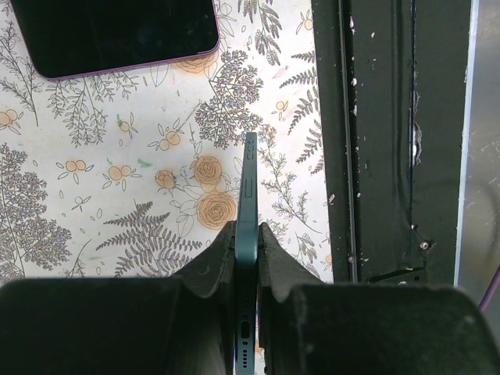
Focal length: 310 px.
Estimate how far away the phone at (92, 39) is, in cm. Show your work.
Real size ≈ 14.6 cm
Opposite edges: (24, 39), (218, 39)
Size in pixels = 218 - 24 = 194 px
Distance = focal length · real size / size in pixels = 310 · 14.6 / 194 = 23.3 cm
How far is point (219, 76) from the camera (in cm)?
26.6
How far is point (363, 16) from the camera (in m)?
0.271
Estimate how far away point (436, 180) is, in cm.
32.8
